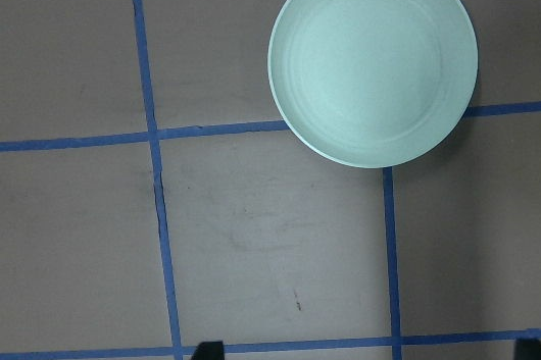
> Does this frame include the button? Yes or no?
no
> Where in the image do you see a pale green plate, and how far from the camera (in cm)?
374,60, 47.1cm
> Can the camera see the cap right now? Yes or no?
no
